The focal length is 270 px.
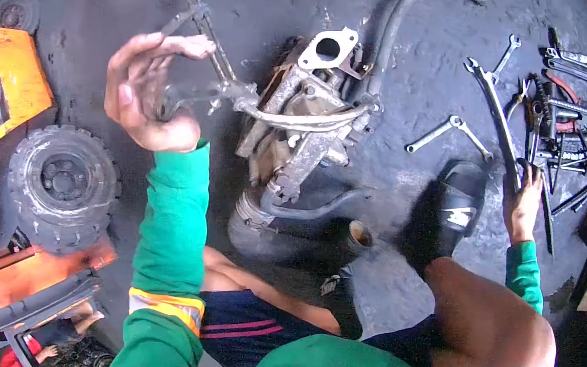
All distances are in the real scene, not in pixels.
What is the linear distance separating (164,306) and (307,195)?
0.439 m

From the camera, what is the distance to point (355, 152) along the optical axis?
0.575 metres

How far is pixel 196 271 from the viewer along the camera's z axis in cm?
32.6

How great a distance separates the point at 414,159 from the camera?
54.9 centimetres

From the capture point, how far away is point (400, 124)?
53.0 cm

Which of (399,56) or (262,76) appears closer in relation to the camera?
(399,56)

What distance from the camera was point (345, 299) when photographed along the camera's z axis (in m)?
0.664

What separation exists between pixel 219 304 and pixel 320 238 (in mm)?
277

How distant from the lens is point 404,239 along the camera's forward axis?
61.2 cm

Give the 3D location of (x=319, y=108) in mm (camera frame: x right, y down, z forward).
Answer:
(40, -111, 386)

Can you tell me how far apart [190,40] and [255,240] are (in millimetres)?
425

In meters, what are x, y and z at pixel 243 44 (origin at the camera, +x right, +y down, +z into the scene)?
(-0.115, -0.333, 0.571)

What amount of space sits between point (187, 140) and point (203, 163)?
0.062 m

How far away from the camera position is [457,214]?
0.489 metres

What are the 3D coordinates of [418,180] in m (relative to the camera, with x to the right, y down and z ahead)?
(0.283, -0.007, 0.560)

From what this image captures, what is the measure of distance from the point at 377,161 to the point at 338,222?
163mm

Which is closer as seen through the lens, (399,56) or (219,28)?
(399,56)

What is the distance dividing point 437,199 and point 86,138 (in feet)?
3.848

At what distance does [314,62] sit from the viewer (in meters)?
0.407

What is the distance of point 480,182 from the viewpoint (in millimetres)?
479
